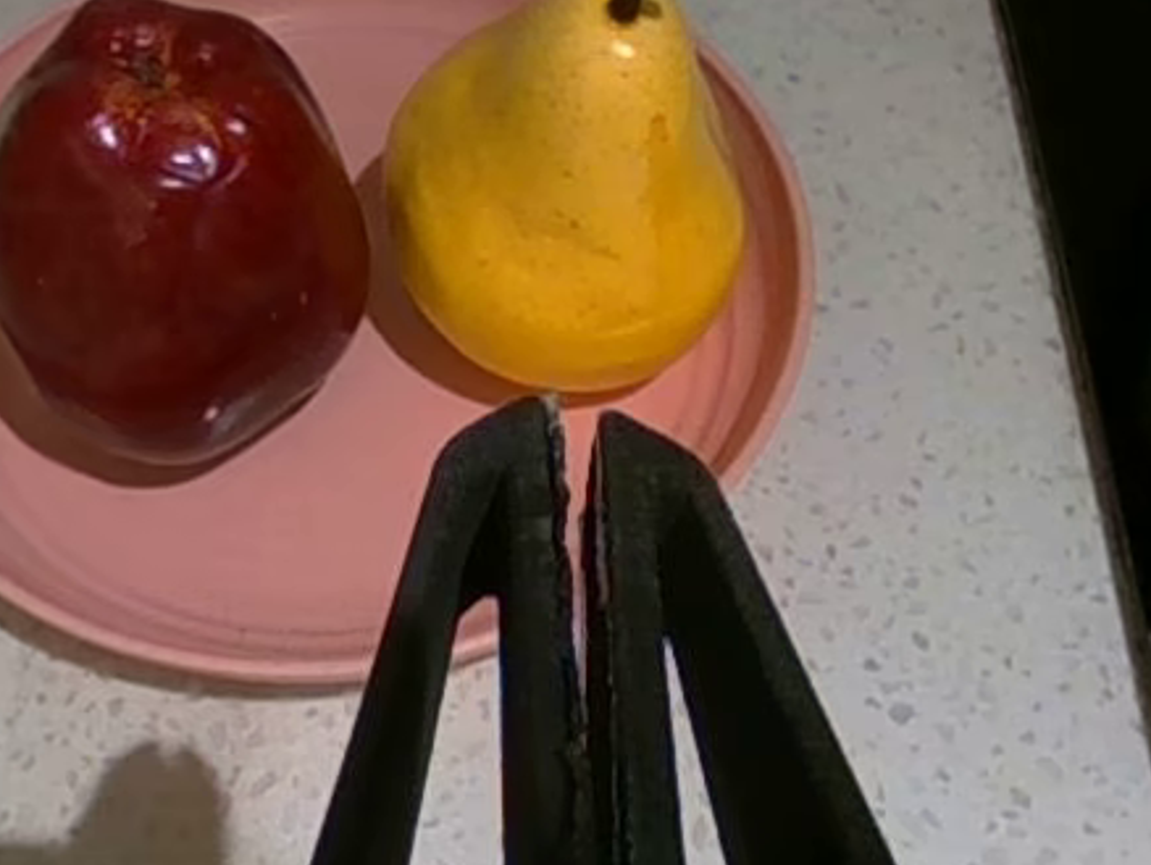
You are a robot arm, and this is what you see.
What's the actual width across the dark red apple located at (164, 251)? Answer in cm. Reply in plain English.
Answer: roughly 6.6cm
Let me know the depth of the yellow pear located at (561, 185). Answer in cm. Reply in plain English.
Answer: Somewhere near 29.6cm.
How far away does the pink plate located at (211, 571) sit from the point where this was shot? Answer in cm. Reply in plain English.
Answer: The pink plate located at (211, 571) sits about 32.7cm away.
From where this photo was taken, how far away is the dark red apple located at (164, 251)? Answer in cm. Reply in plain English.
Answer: Around 28.3cm.
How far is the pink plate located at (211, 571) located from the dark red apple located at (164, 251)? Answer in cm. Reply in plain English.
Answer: Around 7.0cm.
